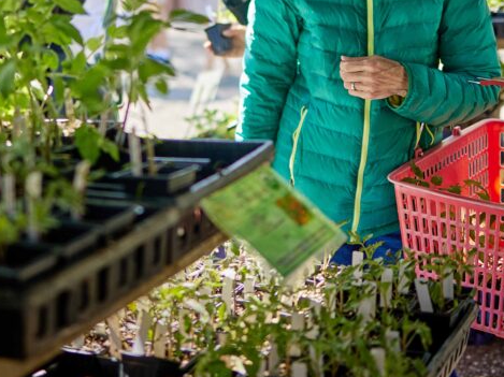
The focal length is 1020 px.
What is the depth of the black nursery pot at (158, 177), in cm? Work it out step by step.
Edge pixels: (104, 177), (198, 177)
Real span: about 14.1 cm
Span in pixels = 198 - 104 = 94 px
Depth = focal length * real span / span in pixels = 1020 * 14.1 / 94 = 153.0 cm
